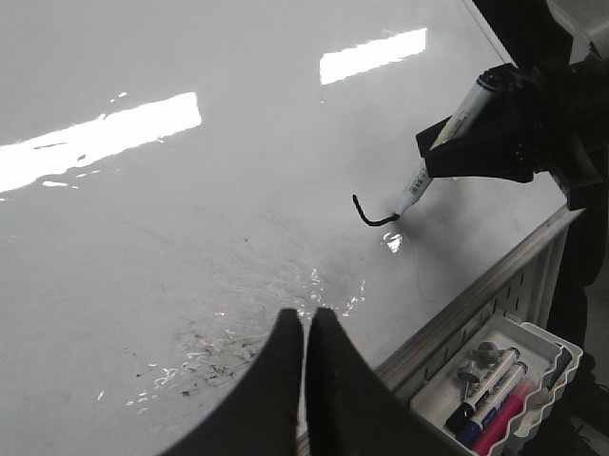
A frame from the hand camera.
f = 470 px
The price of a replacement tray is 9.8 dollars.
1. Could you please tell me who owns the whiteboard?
I'm sorry, but I can't tell from the photo who owns the whiteboard.
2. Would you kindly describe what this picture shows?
A black robotic gripper holds a marker against a glossy whiteboard with a short dark curved stroke on it, while a tray below holds more markers and a pink item.
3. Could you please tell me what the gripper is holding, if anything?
A white marker.
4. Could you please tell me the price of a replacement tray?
The price of a replacement tray is 9.8 dollars.
5. The marker at [461, 116] and the point at [376, 171]: distance? Round it. Write numbers in words.
four inches
